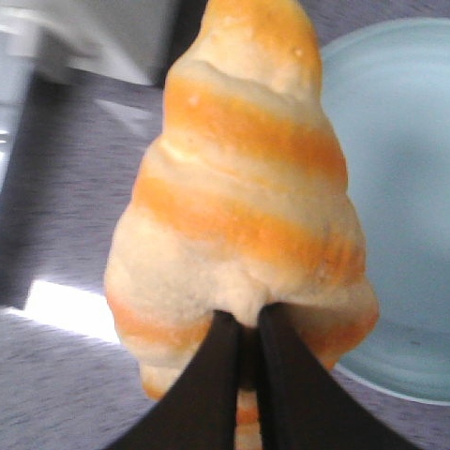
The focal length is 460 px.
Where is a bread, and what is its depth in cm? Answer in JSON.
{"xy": [240, 178], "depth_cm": 10.4}
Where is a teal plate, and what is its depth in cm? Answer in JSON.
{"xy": [437, 197], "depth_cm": 26.7}
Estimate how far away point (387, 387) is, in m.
0.246
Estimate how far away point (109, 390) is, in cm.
27.4
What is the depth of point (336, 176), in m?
0.116
